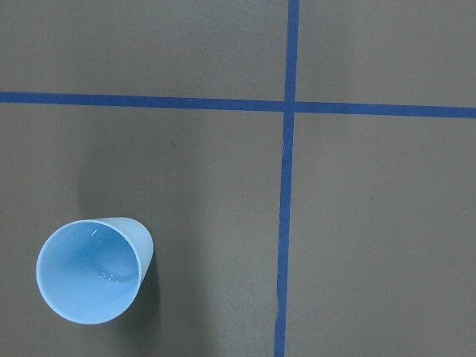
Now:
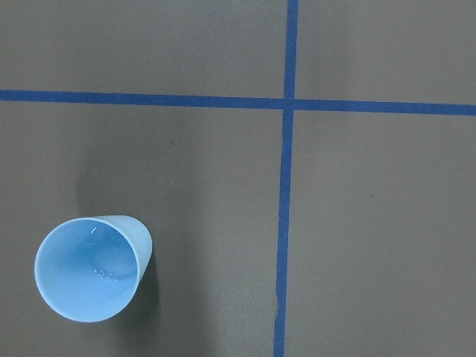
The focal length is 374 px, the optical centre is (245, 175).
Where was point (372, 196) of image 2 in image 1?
[373, 198]
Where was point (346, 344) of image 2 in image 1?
[346, 346]
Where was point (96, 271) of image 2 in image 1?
[97, 273]
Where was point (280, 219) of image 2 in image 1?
[281, 221]
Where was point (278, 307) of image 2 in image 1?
[278, 308]
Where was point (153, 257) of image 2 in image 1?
[154, 258]
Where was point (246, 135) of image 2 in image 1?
[247, 137]
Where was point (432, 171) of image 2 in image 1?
[433, 173]
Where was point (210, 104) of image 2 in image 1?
[211, 106]
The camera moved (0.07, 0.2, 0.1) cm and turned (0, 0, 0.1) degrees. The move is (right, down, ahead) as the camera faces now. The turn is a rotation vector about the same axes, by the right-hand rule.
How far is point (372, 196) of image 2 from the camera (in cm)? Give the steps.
Match in image 1: (373, 198)
Lens distortion: small
With the camera's turn undone = (373, 198) rotated by (0, 0, -0.1) degrees = (373, 198)
Shift in y = 198 - 196 = 2 px, too small to triangulate
Estimated depth ≈ 35.2 cm
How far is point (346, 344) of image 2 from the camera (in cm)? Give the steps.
Match in image 1: (346, 346)
Lens distortion: small
With the camera's turn undone = (346, 346) rotated by (0, 0, -0.1) degrees = (346, 346)
Shift in y = 346 - 344 = 2 px, too small to triangulate
Estimated depth ≈ 35.9 cm
